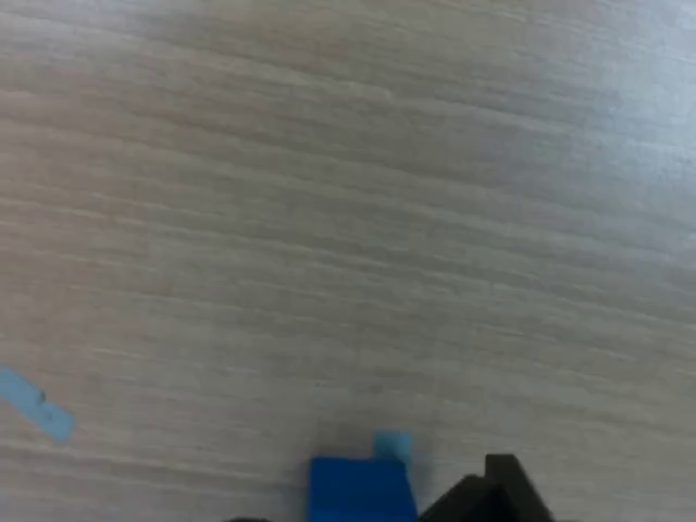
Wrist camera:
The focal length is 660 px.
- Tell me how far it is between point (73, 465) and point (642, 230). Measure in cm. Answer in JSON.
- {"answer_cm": 15.9}
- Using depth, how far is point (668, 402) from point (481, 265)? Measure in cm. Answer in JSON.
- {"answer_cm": 6.6}
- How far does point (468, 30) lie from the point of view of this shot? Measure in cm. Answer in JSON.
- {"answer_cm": 16.1}
